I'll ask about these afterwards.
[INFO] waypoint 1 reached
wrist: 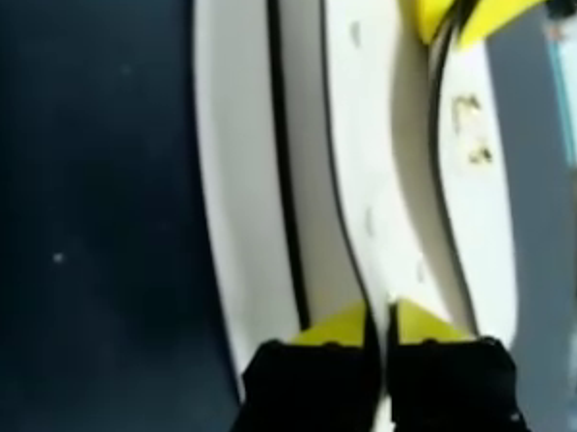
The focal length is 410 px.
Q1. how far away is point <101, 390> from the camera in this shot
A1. Approx. 0.107 m.

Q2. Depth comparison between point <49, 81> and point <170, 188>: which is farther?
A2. Point <170, 188>.

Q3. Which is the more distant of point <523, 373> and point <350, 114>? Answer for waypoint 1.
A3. Point <523, 373>.

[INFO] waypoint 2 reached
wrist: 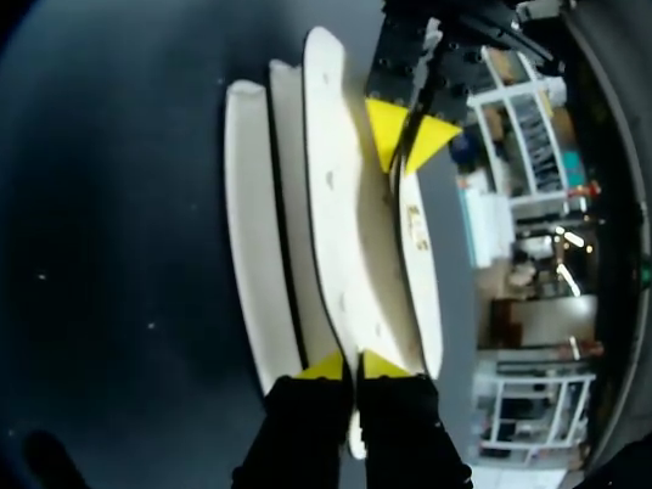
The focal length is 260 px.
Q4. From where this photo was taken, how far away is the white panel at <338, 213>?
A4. Approx. 0.105 m.

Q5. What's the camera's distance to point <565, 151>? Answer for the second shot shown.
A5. Approx. 1.579 m.

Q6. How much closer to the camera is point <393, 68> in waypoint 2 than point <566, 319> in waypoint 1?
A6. 0.327 m.

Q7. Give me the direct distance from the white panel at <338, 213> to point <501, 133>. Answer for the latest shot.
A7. Approx. 2.868 m.

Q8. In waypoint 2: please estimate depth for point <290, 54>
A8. Approx. 0.167 m.

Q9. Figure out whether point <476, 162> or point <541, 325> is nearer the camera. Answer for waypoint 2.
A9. Point <476, 162>.

